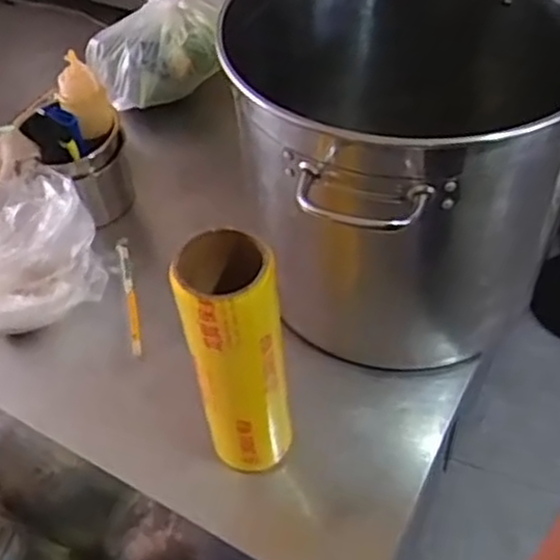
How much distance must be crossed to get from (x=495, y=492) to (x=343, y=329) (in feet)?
3.09

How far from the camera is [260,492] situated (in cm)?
85.5

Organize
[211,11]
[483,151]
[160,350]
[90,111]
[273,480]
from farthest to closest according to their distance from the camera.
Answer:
[211,11], [90,111], [160,350], [273,480], [483,151]

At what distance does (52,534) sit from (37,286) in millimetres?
773

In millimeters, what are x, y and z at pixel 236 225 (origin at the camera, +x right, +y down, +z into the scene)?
(-66, -82, 1108)

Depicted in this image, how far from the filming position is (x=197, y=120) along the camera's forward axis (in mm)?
1345

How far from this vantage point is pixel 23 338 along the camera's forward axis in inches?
39.67

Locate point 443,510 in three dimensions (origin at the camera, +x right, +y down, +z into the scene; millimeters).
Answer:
(350, 495, 1663)

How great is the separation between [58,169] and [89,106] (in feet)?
0.34

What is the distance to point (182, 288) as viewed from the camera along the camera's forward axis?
0.64m

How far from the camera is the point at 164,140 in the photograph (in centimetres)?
134.3

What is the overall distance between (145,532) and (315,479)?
2.323 ft

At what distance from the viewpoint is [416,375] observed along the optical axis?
0.94 m

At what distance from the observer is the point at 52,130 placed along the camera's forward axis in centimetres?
100.3

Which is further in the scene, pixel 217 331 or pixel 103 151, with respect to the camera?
pixel 103 151

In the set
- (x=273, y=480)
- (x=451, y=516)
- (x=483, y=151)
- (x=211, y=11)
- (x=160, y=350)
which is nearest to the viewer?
(x=483, y=151)

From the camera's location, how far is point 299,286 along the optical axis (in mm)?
921

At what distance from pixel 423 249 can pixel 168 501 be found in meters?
0.40

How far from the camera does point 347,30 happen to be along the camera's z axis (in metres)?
0.99

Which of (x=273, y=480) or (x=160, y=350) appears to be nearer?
(x=273, y=480)

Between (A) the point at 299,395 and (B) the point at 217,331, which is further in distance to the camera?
(A) the point at 299,395

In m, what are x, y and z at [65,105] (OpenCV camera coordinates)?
(-0.310, -0.252, 1.040)

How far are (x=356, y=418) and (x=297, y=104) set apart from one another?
1.413 feet
